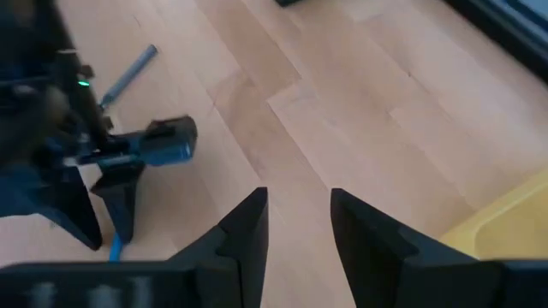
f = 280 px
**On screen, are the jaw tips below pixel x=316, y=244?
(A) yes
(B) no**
B

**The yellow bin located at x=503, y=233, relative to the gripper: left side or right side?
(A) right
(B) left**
A

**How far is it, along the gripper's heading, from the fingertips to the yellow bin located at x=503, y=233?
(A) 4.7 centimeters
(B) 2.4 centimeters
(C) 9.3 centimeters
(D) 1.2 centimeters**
C

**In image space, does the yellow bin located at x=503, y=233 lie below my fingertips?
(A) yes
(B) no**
A

